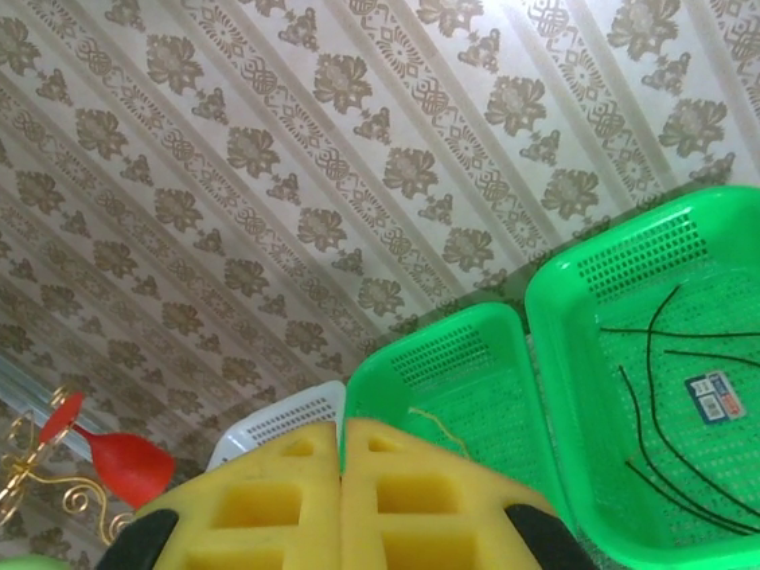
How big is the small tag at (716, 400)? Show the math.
Physical size ≈ 4.6 cm
Endpoints: (703, 375), (727, 419)
Size in pixels = √((727 - 703)² + (419 - 375)²) = 50 px
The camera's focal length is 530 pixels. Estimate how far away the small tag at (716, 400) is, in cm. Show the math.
Distance from the camera = focal length · physical size / size in pixels = 530 · 4.6 / 50 = 48.8 cm
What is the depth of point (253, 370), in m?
0.857
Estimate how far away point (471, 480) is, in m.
0.069
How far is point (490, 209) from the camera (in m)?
0.652
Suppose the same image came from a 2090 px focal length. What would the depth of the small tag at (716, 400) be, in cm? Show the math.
Distance from the camera = focal length · physical size / size in pixels = 2090 · 4.6 / 50 = 192.3 cm
